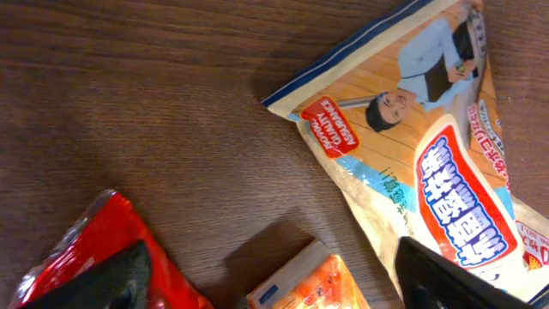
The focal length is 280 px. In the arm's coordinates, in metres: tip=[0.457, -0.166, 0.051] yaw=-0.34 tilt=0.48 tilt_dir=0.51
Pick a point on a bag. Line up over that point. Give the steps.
Bag: pixel (389, 104)
Where the gripper would land: (237, 207)
Error right in the image ≈ 0.067 m
Error up in the image ≈ 0.054 m
Image right, in the arm's axes = (cos(yaw), sin(yaw)) = (cos(-0.34), sin(-0.34)) = (0.943, -0.333)
Image up, in the arm's axes = (-sin(yaw), cos(yaw)) = (0.333, 0.943)
Move = error right * image right + error up * image up = 0.067 * (0.943, -0.333) + 0.054 * (0.333, 0.943) = (0.081, 0.029) m
New position = tip + move = (0.457, -0.166) + (0.081, 0.029) = (0.538, -0.137) m
Distance to move = sqrt(0.081^2 + 0.029^2) = 0.086 m
Already lined up (within 0.02 m)? 0.086 >= 0.02, so no
